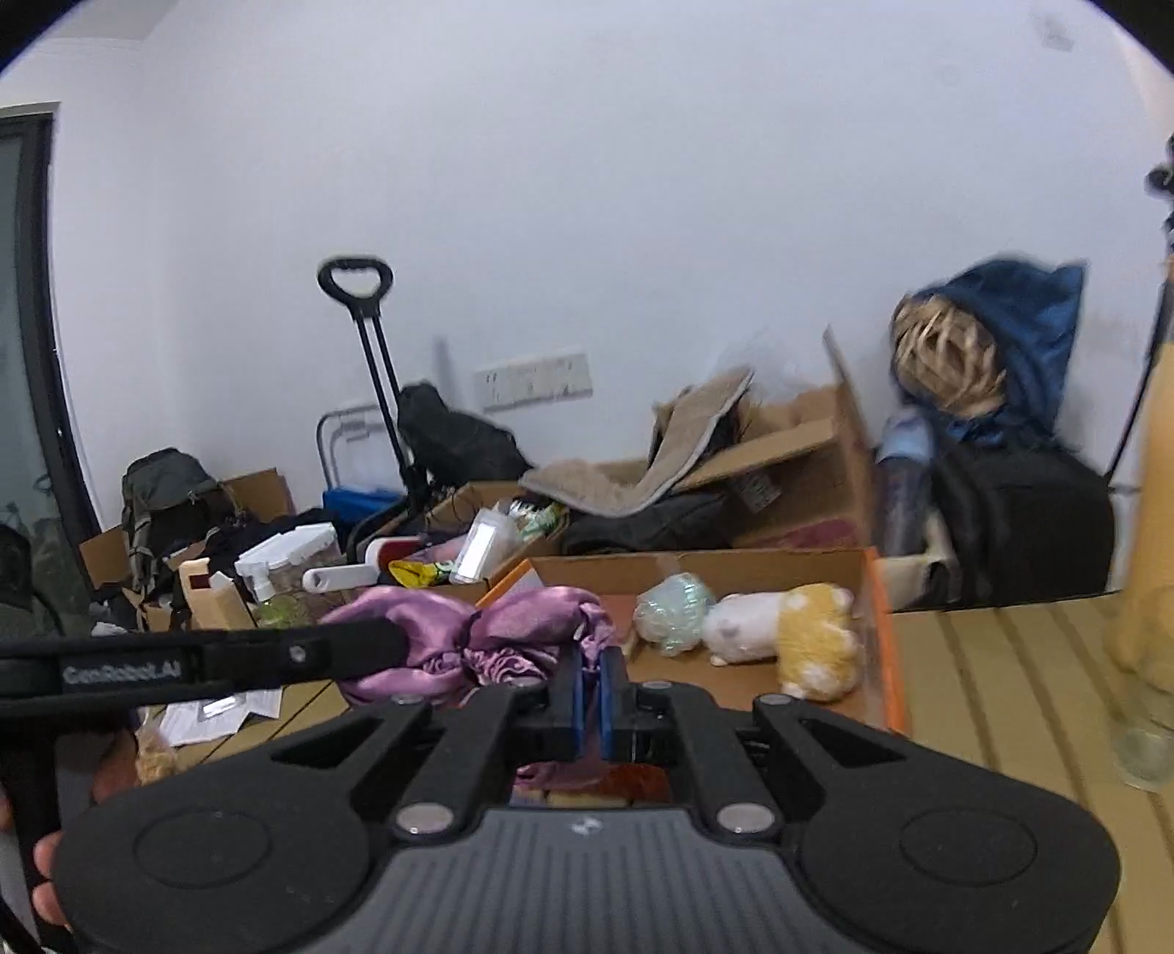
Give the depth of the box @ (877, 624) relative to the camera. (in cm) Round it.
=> About 32 cm from the camera.
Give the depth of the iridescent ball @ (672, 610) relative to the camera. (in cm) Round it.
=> About 43 cm from the camera.
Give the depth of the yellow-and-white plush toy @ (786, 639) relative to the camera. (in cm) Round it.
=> About 36 cm from the camera.
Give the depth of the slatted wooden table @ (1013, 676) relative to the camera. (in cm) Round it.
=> About 31 cm from the camera.
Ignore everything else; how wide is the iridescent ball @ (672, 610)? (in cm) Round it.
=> It's about 6 cm across.
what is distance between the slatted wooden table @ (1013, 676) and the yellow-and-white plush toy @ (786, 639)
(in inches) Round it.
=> Somewhere around 8 in.
